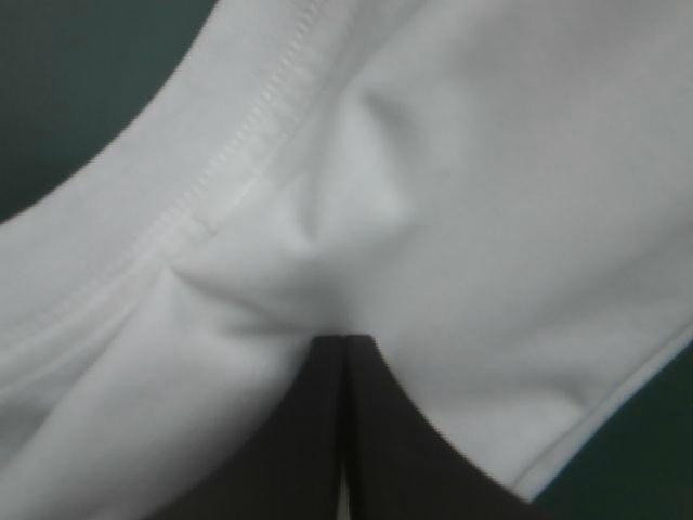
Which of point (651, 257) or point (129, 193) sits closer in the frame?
point (129, 193)

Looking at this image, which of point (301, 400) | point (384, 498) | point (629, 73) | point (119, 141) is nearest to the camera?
point (384, 498)

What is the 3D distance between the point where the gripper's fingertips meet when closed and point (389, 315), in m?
0.018

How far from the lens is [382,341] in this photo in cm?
13.0

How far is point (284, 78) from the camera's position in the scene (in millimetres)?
121

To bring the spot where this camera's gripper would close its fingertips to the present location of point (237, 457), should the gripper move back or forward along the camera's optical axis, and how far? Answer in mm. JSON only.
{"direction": "back", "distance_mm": 48}

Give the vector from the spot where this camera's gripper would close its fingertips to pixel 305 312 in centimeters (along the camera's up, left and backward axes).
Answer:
(1.3, 1.0, -0.2)

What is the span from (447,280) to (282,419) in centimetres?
6.4

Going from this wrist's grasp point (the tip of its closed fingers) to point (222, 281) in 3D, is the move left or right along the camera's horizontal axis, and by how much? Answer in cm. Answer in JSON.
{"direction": "left", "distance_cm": 2.7}

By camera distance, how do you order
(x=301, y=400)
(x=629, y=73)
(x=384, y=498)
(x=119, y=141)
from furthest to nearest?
1. (x=629, y=73)
2. (x=119, y=141)
3. (x=301, y=400)
4. (x=384, y=498)

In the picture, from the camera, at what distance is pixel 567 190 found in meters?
0.140

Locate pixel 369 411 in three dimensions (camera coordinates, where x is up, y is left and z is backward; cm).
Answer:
(-2.8, -0.4, -8.5)

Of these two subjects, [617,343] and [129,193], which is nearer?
[129,193]

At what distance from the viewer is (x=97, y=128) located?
11.1cm

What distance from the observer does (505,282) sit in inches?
5.36

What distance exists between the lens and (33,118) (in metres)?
0.107

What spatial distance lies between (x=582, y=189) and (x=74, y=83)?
0.401 ft

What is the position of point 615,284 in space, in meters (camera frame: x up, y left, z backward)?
(-0.014, -0.074, -0.146)

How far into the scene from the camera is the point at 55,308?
0.356 ft

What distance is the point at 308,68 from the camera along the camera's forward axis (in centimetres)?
12.3

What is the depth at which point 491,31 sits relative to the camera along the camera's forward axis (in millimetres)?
133

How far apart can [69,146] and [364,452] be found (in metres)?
0.083

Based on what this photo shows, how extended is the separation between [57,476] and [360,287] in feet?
0.238

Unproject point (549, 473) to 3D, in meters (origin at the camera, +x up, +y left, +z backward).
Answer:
(-0.067, -0.057, -0.149)

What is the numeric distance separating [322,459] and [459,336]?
0.071 m

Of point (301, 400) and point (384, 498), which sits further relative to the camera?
point (301, 400)
